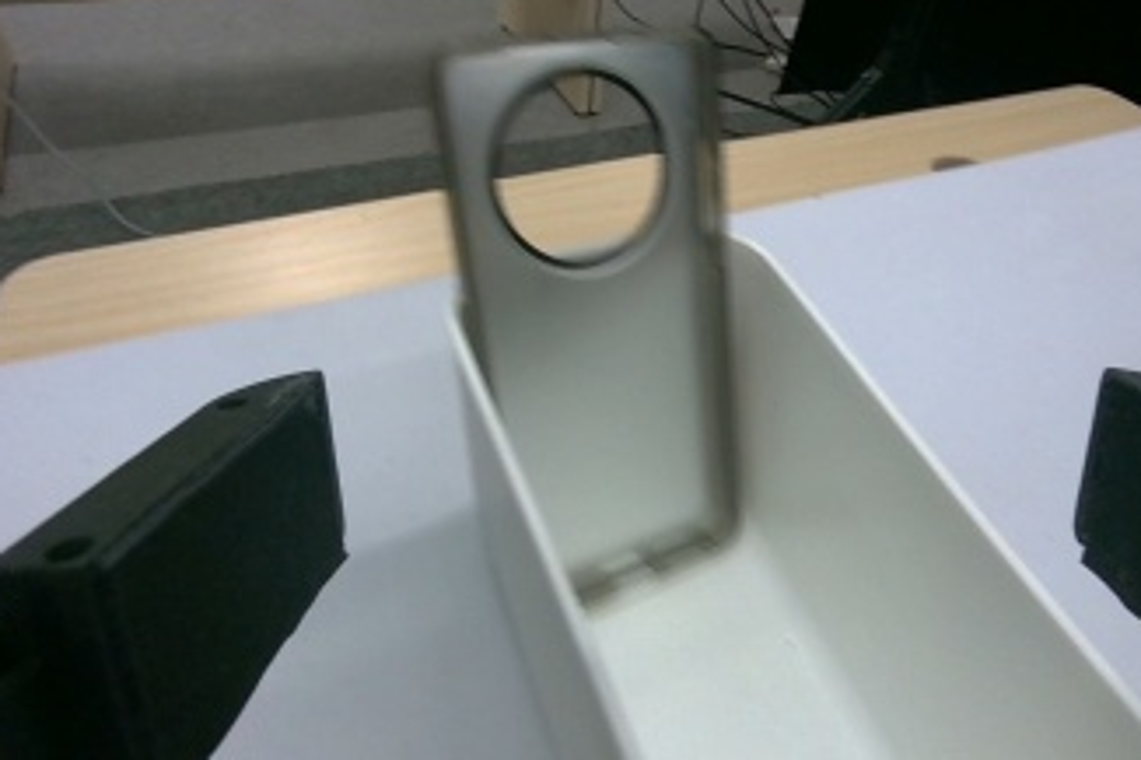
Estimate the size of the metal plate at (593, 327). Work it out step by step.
Real size ≈ 16.3 cm
Opposite edges: (572, 43), (605, 581)
Size in pixels = √((605 − 572)² + (581 − 43)²) = 539 px
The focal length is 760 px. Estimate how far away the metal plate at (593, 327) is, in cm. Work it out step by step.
Distance = focal length × real size ÷ size in pixels = 760 × 16.3 ÷ 539 = 23.0 cm
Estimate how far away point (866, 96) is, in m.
1.531
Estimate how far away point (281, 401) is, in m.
0.080
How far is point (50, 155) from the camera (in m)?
1.493
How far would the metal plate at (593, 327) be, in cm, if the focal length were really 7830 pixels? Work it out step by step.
Distance = focal length × real size ÷ size in pixels = 7830 × 16.3 ÷ 539 = 236.8 cm
